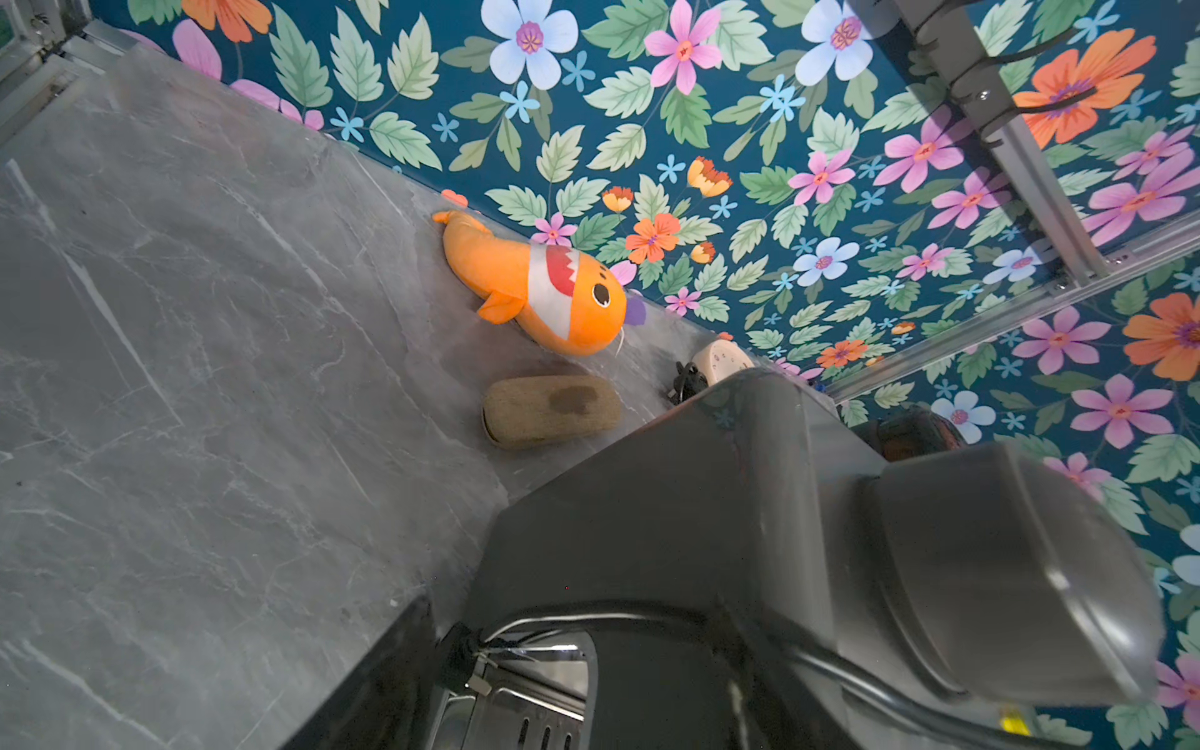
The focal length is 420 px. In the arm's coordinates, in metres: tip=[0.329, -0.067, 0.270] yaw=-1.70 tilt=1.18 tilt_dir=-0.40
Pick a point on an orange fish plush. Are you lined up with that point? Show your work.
Orange fish plush: pixel (547, 287)
Spot straight below the gripper: (358, 672)
Error right in the picture ~ 0.069 m
Error up in the picture ~ 0.290 m
Picture right, in the arm's axes = (cos(yaw), sin(yaw)) = (cos(-1.70), sin(-1.70)) = (-0.129, -0.992)
Picture up, in the arm's axes = (-sin(yaw), cos(yaw)) = (0.992, -0.129)
Move = error right * picture right + error up * picture up = 0.069 * (-0.129, -0.992) + 0.290 * (0.992, -0.129) = (0.279, -0.106) m
Goal = tip + move = (0.329, -0.067) + (0.279, -0.106) = (0.608, -0.173) m
Length of the move = sqrt(0.279**2 + (-0.106)**2) = 0.298 m
Lined up (within 0.02 m)? 0.298 >= 0.02, so no
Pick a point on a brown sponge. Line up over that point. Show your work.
Brown sponge: pixel (544, 410)
Spot straight below the gripper: (358, 672)
Error right in the picture ~ 0.099 m
Error up in the picture ~ 0.195 m
Picture right, in the arm's axes = (cos(yaw), sin(yaw)) = (cos(-1.70), sin(-1.70)) = (-0.129, -0.992)
Picture up, in the arm's axes = (-sin(yaw), cos(yaw)) = (0.992, -0.129)
Move = error right * picture right + error up * picture up = 0.099 * (-0.129, -0.992) + 0.195 * (0.992, -0.129) = (0.181, -0.123) m
Goal = tip + move = (0.329, -0.067) + (0.181, -0.123) = (0.510, -0.190) m
Length of the move = sqrt(0.181**2 + (-0.123)**2) = 0.219 m
Lined up before moving (within 0.02 m)? 0.219 >= 0.02, so no
